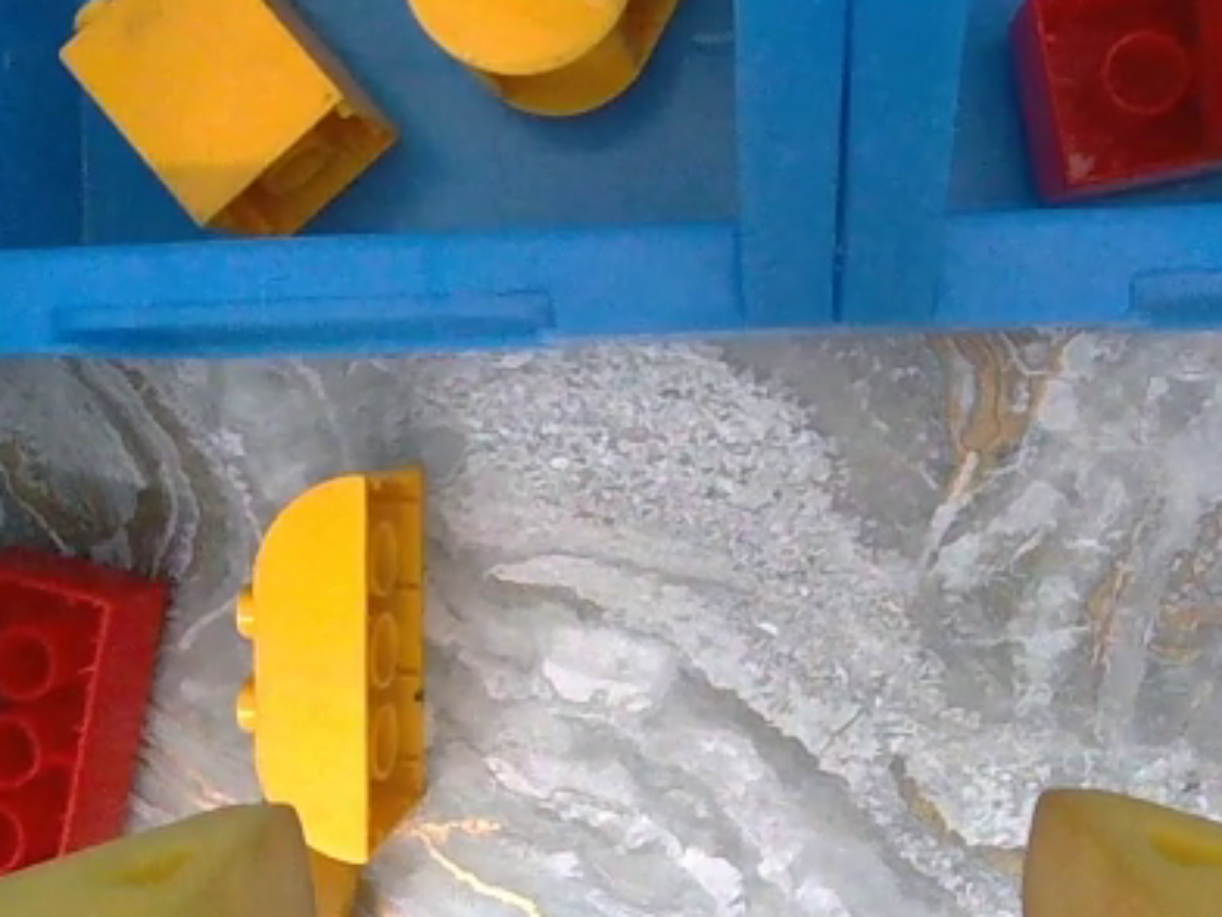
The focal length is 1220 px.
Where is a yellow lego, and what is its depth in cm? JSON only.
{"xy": [338, 662], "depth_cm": 19.8}
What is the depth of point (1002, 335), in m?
0.217
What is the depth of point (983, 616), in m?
0.218
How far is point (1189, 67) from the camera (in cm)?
18.7
